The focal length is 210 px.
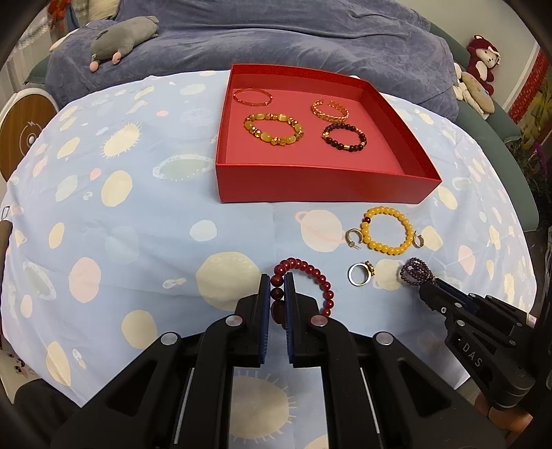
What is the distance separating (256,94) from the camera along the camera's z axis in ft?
0.967

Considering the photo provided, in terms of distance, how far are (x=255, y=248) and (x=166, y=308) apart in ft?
0.296

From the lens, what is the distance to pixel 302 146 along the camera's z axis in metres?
0.243

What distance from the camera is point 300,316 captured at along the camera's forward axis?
80 mm

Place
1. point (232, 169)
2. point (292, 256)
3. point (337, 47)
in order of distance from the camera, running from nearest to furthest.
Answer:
point (232, 169) < point (292, 256) < point (337, 47)

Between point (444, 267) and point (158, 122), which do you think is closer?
point (444, 267)

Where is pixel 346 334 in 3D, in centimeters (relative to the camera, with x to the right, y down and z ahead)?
(2.5, 3.9, 6.5)

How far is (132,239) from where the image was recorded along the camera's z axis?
16.2 centimetres

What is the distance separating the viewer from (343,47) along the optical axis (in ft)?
2.475

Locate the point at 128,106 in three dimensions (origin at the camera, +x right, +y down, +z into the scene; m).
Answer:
(-0.256, -0.204, 0.259)

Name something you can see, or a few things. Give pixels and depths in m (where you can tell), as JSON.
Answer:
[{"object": "ring", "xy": [359, 274]}, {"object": "yellow bead bracelet", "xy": [388, 230]}, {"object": "red box", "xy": [321, 185], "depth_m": 0.180}, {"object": "grey plush toy", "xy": [121, 41]}, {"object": "coiled purple bead bracelet", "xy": [416, 271]}, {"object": "dark red bead bracelet", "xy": [319, 278]}]

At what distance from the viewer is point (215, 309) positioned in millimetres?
147

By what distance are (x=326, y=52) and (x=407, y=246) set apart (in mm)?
871

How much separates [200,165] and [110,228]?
0.117m

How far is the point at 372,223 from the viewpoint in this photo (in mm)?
204

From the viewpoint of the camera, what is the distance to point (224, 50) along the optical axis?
0.595m

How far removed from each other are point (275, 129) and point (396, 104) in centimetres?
34.6

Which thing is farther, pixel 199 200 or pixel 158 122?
pixel 158 122
